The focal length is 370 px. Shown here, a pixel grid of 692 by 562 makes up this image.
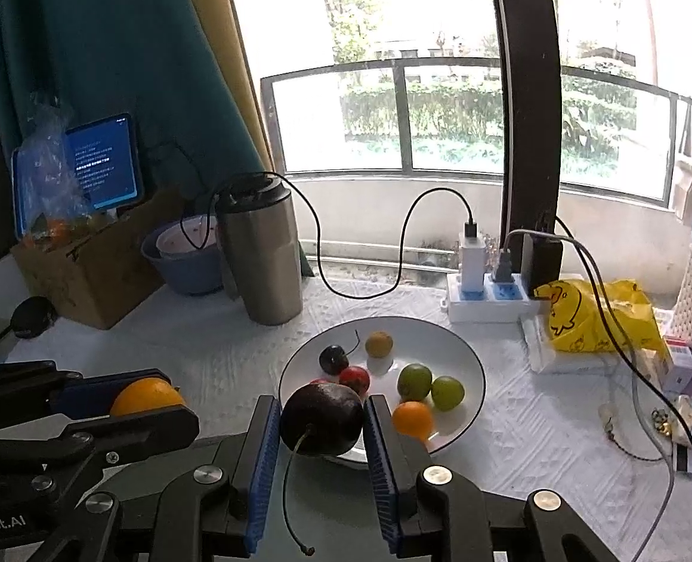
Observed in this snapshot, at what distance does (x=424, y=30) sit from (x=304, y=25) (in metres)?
0.632

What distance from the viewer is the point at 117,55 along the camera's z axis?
0.437 meters

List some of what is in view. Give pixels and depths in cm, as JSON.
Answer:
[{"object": "dark cherry", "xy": [321, 419], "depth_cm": 10.8}]

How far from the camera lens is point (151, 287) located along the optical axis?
52.5 centimetres

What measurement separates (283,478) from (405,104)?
72.82 inches

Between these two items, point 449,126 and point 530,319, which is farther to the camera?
point 449,126

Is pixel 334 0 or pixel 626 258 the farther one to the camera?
pixel 334 0

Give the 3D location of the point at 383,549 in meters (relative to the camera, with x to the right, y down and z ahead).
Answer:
(0.028, 0.174, 0.193)

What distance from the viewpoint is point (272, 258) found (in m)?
0.391

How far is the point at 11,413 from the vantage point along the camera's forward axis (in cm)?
10.7

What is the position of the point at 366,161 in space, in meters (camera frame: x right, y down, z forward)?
(0.119, -0.659, 1.961)

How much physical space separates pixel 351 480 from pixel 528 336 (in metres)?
0.231

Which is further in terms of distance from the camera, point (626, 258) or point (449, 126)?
point (449, 126)

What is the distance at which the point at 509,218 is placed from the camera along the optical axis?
17.74 inches

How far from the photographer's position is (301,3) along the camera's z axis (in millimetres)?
1559

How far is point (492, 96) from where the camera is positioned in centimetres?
157.9

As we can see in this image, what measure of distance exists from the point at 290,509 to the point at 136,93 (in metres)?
0.627

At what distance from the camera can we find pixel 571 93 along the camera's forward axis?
1.412 metres
